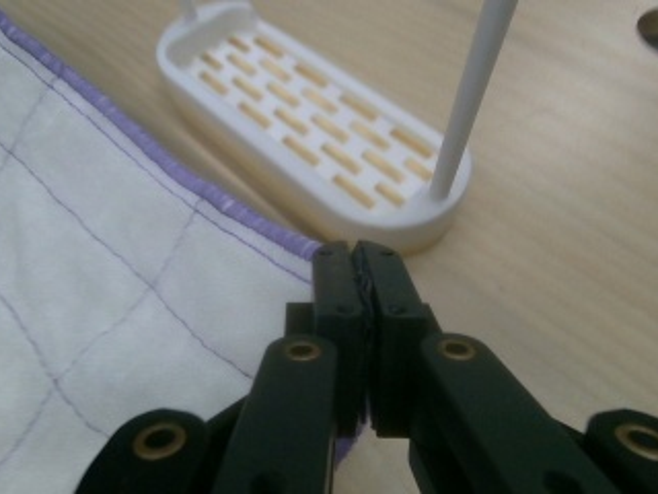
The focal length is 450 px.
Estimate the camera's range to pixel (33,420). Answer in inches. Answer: 5.4
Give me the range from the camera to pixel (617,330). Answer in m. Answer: 0.167
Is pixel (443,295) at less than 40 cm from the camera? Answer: Yes.
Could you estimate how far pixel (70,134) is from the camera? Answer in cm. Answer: 19.2
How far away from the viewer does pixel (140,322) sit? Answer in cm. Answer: 15.5
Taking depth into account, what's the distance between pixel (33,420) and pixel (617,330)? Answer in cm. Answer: 20.2
